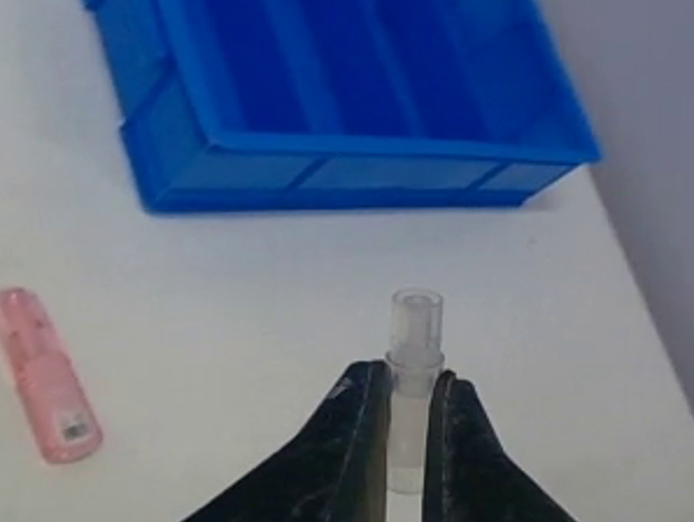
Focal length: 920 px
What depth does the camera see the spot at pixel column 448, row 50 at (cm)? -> roughly 66.8 cm
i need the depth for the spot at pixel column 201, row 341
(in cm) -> roughly 50.1 cm
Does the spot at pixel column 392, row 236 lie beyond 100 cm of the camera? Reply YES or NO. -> NO
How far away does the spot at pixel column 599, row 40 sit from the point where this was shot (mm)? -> roughly 854 mm
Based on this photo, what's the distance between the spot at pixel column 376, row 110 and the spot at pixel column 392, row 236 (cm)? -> roughly 8.5 cm
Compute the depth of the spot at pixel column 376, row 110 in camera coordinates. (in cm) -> roughly 61.6 cm
